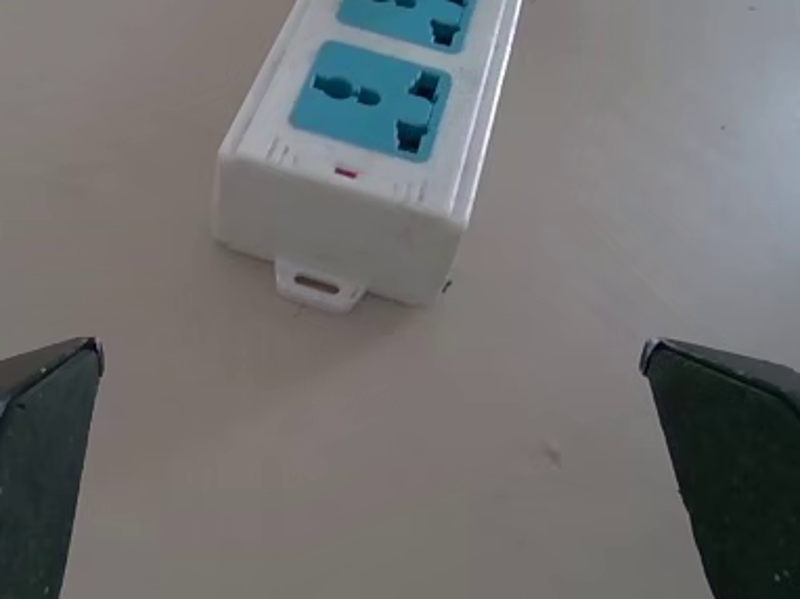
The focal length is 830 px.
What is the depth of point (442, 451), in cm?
18.3
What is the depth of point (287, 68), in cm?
19.5
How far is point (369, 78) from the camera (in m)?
0.195
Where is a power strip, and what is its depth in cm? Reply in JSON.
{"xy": [350, 156], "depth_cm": 18.1}
